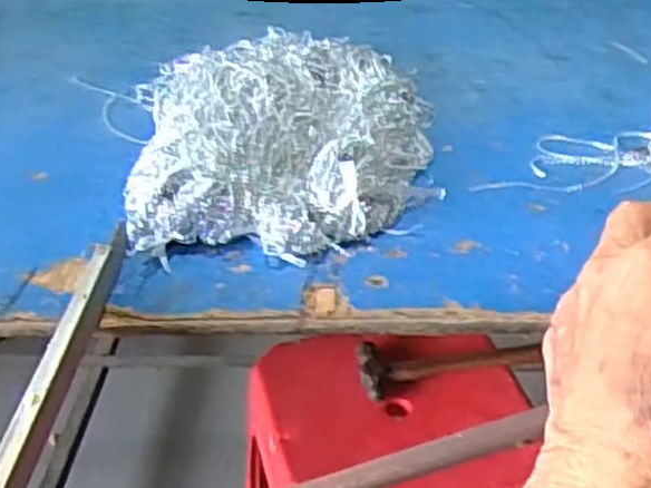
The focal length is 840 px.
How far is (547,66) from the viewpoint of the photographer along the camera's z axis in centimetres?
97.5

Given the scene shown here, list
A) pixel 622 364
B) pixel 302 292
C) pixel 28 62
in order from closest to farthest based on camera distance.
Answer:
pixel 622 364
pixel 302 292
pixel 28 62

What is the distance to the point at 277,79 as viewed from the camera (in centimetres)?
87.6

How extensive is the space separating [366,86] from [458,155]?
0.428 feet

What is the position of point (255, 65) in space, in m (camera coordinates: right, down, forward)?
(-0.075, -0.194, 0.909)

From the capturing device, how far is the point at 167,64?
3.316 ft

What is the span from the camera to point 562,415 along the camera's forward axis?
0.280m

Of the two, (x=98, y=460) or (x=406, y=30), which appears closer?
(x=406, y=30)

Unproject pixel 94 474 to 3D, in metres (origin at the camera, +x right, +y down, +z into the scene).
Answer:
(-0.383, 0.381, 1.397)

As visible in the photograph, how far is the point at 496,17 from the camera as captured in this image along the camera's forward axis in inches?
43.51

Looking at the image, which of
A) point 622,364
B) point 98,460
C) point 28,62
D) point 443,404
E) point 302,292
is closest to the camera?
point 622,364

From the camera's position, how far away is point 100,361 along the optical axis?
1.469 m

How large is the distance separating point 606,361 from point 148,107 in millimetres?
738

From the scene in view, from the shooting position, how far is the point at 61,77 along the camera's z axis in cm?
98.7

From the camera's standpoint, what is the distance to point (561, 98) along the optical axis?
2.962 feet

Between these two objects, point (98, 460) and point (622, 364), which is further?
point (98, 460)

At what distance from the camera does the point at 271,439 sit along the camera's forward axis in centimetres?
86.0

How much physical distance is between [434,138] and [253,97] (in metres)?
0.184

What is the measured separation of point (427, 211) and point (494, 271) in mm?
93

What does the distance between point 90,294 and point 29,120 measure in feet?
1.235

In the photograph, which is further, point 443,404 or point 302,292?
point 443,404

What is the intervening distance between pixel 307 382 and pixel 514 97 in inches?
14.97

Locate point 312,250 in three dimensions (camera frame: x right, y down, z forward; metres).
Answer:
(-0.010, 0.005, 0.682)
